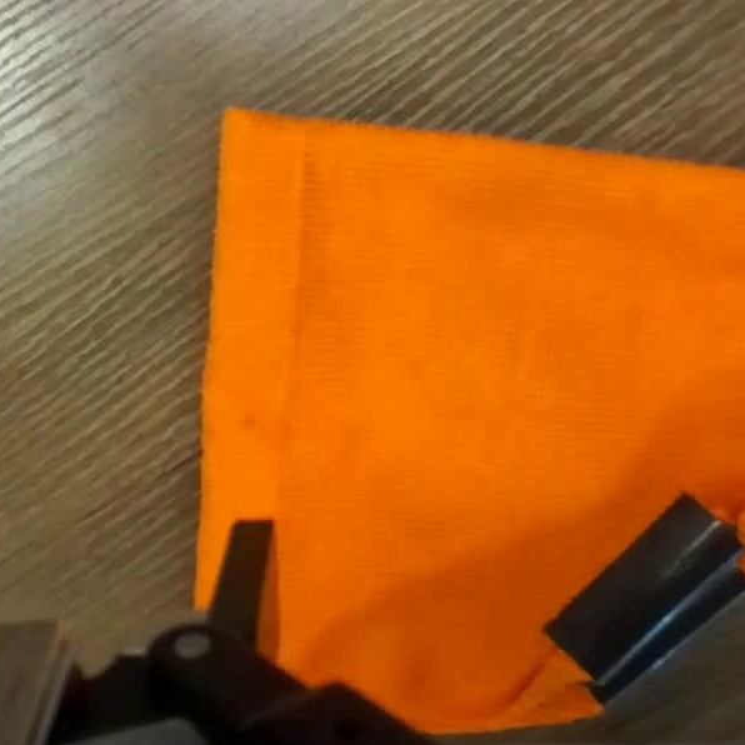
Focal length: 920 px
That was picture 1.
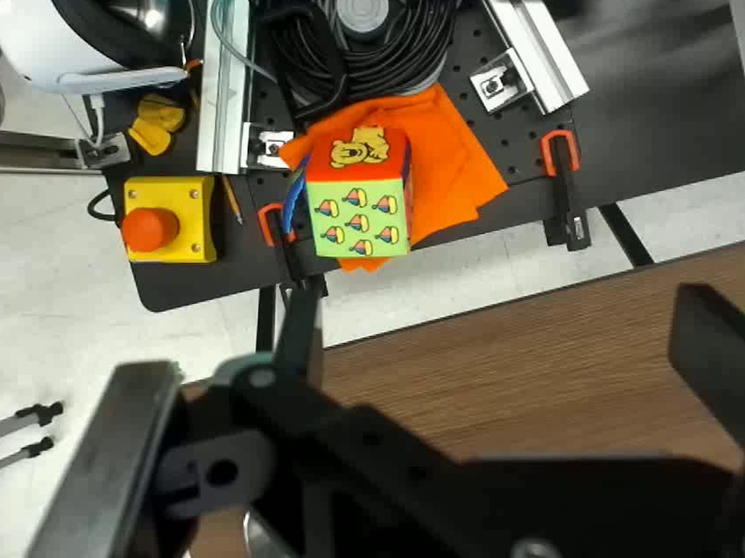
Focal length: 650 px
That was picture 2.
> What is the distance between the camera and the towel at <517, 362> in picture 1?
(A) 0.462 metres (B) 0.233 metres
B
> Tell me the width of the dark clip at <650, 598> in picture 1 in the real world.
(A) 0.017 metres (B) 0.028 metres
B
